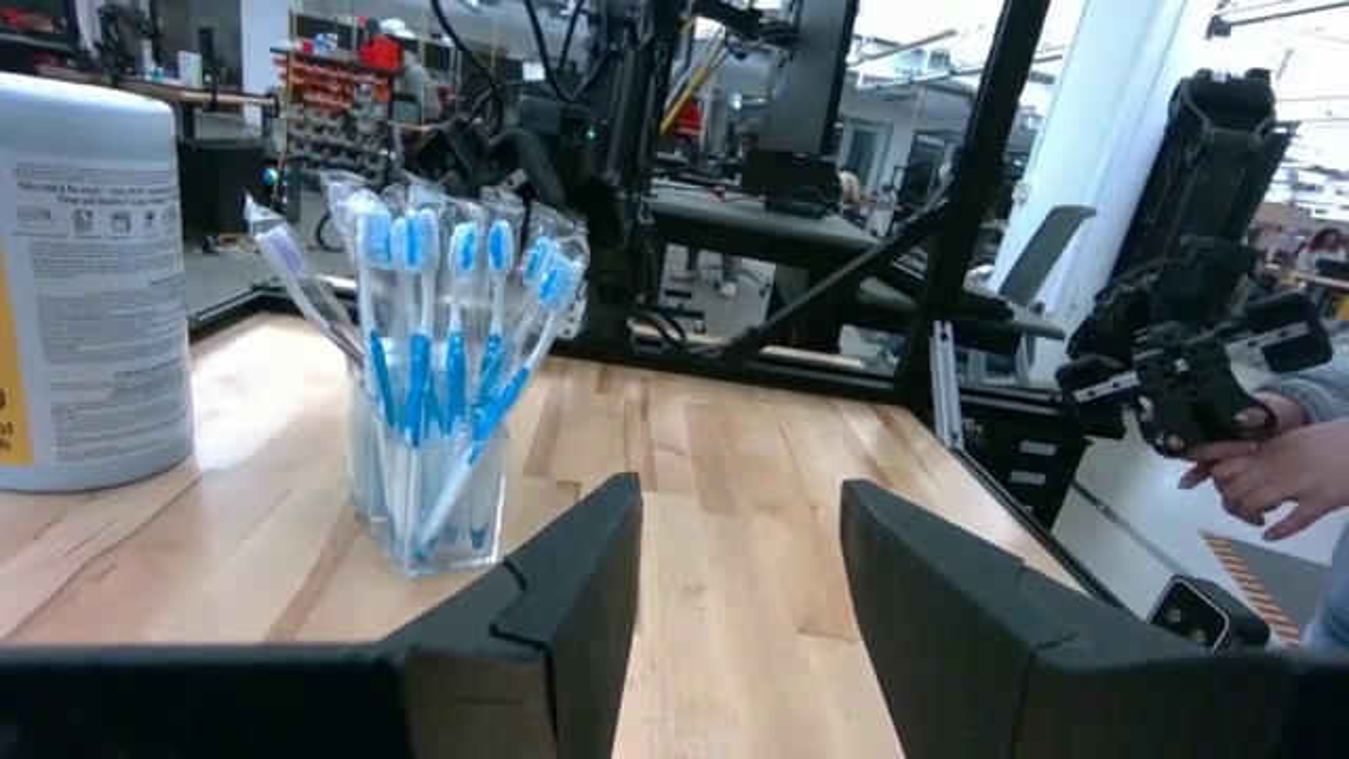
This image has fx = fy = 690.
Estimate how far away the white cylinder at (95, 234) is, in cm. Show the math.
Physical size ≈ 18.4 cm
Edges: (95, 87), (95, 488)
Size in the image = 488 - 87 = 401 px
Distance = focal length * physical size / size in the image = 690 * 18.4 / 401 = 31.7 cm
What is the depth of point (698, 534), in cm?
37.9
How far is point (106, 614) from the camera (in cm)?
26.7
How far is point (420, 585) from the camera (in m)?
0.309
